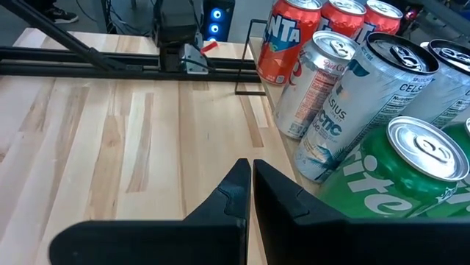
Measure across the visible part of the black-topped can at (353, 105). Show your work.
Real size ≈ 15.6 cm
Endpoints: (296, 164), (413, 44)
Apparent size = sqrt((413 - 296)^2 + (164 - 44)^2) = 168 px
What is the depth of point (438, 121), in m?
0.198
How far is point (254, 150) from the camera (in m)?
0.474
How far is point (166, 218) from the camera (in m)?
0.361
